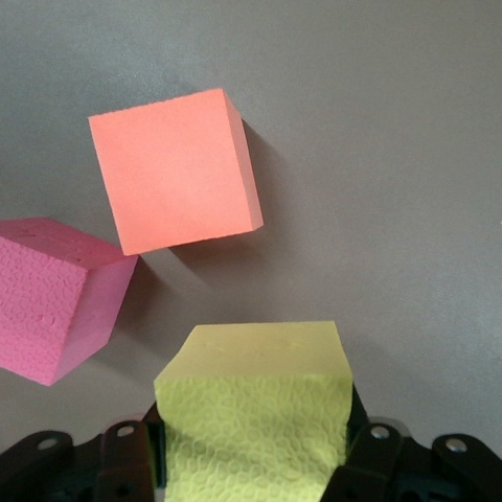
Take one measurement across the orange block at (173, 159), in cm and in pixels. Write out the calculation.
Physical span ≈ 6.1 cm
Endpoints: (161, 101), (192, 241)
Apparent span = √((192 - 161)² + (241 - 101)²) = 143 px
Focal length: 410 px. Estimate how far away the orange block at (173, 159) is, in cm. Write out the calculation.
Depth = focal length · physical span / apparent span = 410 · 6.1 / 143 = 17.5 cm
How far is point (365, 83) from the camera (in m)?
0.23
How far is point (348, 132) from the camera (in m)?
0.23
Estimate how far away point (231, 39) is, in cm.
22.5
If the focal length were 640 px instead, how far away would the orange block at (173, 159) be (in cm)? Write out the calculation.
Depth = focal length · physical span / apparent span = 640 · 6.1 / 143 = 27.3 cm
